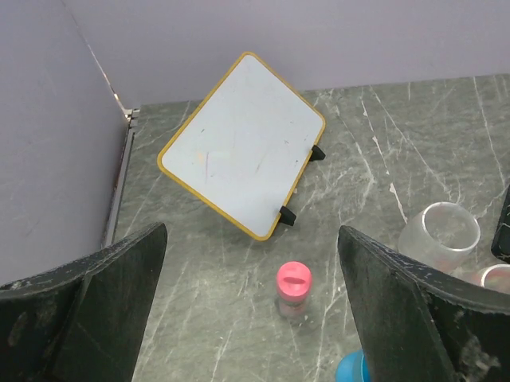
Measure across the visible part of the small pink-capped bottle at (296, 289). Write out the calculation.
True span ~ 3.6 cm
Edge pixels: (277, 289), (309, 289)
Apparent span = 309 - 277 = 32 px
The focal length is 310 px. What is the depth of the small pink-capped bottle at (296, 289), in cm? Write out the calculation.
Distance = focal length * true span / apparent span = 310 * 3.6 / 32 = 34.9 cm
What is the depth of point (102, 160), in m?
0.60
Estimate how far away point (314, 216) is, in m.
0.54
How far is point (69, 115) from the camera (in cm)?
51.1
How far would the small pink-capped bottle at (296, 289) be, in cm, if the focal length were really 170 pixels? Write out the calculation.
Distance = focal length * true span / apparent span = 170 * 3.6 / 32 = 19.1 cm
